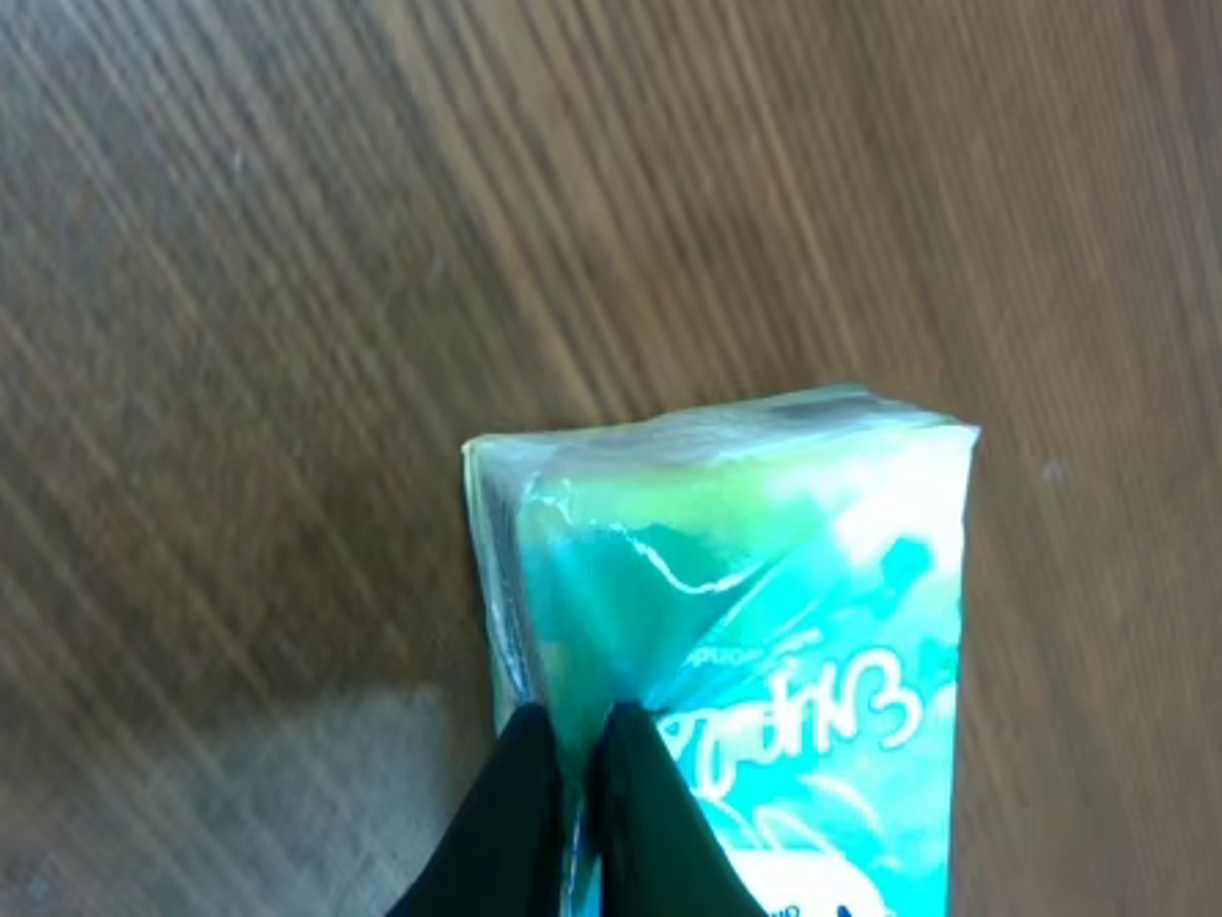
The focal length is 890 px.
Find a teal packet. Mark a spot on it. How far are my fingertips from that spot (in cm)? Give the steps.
Where the fingertips would meet: pixel (577, 748), depth ~ 9.5 cm
Teal packet: pixel (718, 544), depth ~ 9.7 cm
Forward = object depth - fingertip depth = 9.7 - 9.5 = 0.2 cm
Right of the fingertips ~ 1.5 cm
Down from the fingertips ~ -2.1 cm
Total distance = sqrt(forward**2 + right**2 + down**2) = sqrt(0.2**2 + 1.5**2 + (-2.1)**2) = 2.6 cm
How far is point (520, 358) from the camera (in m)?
0.10
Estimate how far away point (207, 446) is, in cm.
9.2
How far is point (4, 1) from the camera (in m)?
0.08
